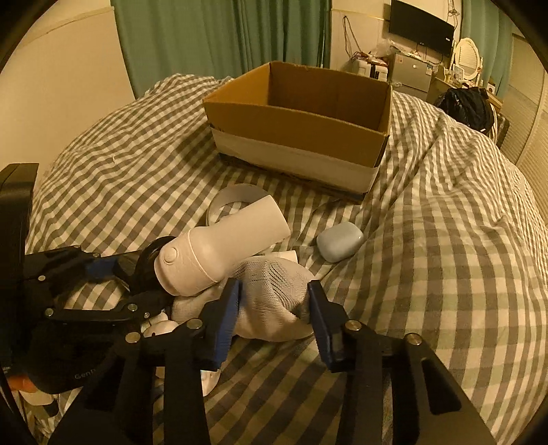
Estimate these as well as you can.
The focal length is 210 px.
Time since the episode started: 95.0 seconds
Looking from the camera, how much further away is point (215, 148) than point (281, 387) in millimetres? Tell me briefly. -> 216mm behind.
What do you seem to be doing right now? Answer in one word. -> Grasping
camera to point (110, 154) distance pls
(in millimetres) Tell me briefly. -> Depth: 211mm.
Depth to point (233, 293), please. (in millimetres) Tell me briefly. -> Depth: 103mm.
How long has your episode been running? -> 95.0 seconds
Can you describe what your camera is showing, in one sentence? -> Black gripper fingers are around a pale, bunched-up item on rumpled striped fabric, with a white cylindrical object next to it and an open cardboard box behind.
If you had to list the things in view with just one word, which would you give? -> Box
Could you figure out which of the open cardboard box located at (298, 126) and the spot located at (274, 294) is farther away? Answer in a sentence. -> The open cardboard box lies farther out.
